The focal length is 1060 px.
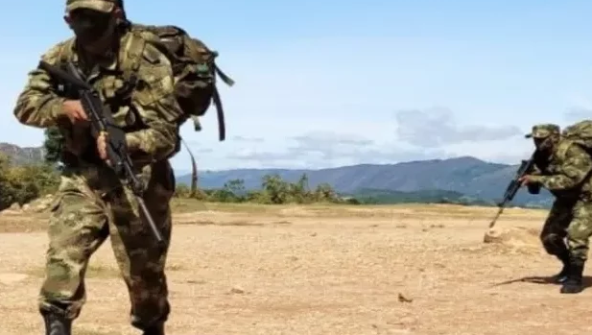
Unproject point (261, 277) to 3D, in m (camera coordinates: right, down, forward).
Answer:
(-0.45, 1.43, 13.74)

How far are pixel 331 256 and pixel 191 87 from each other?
10.4 metres

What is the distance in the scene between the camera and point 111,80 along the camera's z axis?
247 inches

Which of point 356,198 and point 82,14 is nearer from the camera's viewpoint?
point 82,14

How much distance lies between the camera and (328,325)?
9.20 m

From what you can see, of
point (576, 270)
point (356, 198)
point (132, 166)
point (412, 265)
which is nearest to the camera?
point (132, 166)

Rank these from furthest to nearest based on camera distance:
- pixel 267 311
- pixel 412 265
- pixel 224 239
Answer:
pixel 224 239, pixel 412 265, pixel 267 311

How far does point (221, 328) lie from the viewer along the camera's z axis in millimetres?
9026

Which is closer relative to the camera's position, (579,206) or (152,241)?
(152,241)

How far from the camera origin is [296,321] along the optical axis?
31.3 ft

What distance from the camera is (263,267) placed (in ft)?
49.5

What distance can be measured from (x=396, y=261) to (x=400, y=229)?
912 centimetres

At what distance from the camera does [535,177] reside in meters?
12.4

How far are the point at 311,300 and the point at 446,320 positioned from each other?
1982 mm

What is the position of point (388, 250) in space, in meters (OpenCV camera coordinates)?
(1.56, 1.40, 17.85)

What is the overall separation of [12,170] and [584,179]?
38424 millimetres

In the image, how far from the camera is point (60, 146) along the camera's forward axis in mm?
6784

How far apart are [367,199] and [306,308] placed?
4274 cm

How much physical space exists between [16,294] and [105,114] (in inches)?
232

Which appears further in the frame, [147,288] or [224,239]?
[224,239]

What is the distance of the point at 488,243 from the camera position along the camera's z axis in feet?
59.6

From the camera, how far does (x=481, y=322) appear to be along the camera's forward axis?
9.54 meters

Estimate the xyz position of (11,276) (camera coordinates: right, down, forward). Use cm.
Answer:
(-341, 131, 1277)
